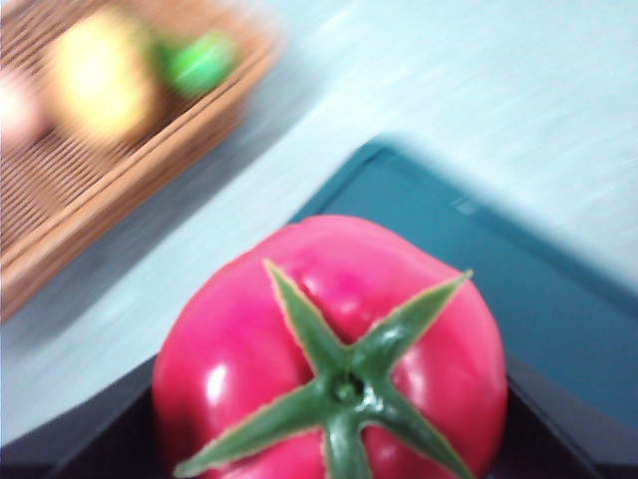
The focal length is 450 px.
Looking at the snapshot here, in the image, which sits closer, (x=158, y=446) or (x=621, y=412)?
(x=158, y=446)

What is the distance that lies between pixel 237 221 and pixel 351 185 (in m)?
0.08

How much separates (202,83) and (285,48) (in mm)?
125

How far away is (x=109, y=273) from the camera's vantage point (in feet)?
0.99

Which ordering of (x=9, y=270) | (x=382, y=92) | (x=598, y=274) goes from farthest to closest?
(x=382, y=92), (x=598, y=274), (x=9, y=270)

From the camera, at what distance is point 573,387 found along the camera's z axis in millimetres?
256

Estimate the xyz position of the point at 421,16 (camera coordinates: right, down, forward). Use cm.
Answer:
(8.2, -19.3, 39.3)

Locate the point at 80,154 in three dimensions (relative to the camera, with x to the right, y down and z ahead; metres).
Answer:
(-0.183, -0.062, 0.334)

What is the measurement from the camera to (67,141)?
13.38 inches

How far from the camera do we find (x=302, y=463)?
7.5 centimetres

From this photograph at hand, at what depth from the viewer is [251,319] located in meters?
0.08

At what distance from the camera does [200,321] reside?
0.278 feet

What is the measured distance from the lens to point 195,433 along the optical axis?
0.256 feet

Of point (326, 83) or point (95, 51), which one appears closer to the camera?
point (95, 51)

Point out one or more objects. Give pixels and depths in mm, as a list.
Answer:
- tomato [334, 349]: 79 mm

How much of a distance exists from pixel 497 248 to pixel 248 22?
22.2cm

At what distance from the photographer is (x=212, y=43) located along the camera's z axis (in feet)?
0.92

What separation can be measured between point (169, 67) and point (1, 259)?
0.17 metres
